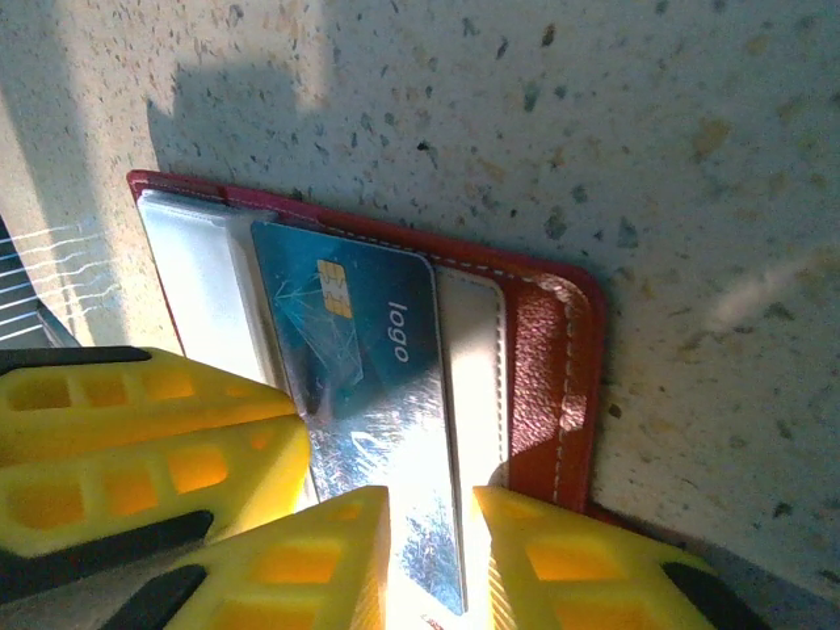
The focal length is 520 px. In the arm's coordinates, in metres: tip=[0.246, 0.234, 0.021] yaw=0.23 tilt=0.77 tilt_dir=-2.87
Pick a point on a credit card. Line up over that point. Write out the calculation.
Credit card: at (355, 305)
Where the gripper would land: (456, 489)
Offset right in the image ≈ -0.024 m
Offset up in the image ≈ 0.031 m
Image right, in the arm's axes = (cos(yaw), sin(yaw)) = (cos(0.23), sin(0.23)) = (0.974, 0.228)
Image up, in the arm's axes = (-sin(yaw), cos(yaw)) = (-0.228, 0.974)
Move = offset right × image right + offset up × image up = -0.024 × (0.974, 0.228) + 0.031 × (-0.228, 0.974) = (-0.030, 0.025) m
Target = tip + move = (0.246, 0.234) + (-0.030, 0.025) = (0.216, 0.259) m
Distance to move = √((-0.030)² + 0.025²) = 0.039 m
Lined up already (within 0.02 m)? 0.039 ≥ 0.02, so no
